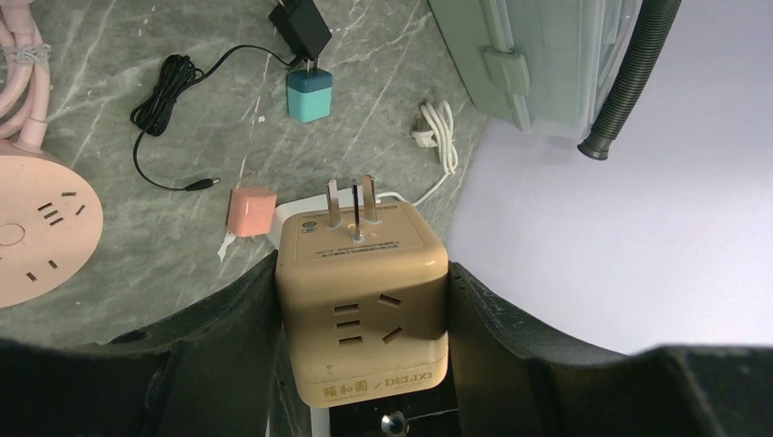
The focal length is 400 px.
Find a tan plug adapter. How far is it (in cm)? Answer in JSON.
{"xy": [361, 264], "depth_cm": 12.2}
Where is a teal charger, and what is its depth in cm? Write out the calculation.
Pixel: (310, 82)
Endpoints: (309, 70), (309, 121)
Apparent span = 121 − 70 = 51 px
Physical span ≈ 4.9 cm
Distance from the camera = focal length × physical span / apparent span = 400 × 4.9 / 51 = 38.4 cm
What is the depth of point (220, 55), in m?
0.33
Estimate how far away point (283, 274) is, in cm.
11.7
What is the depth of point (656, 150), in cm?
73.9
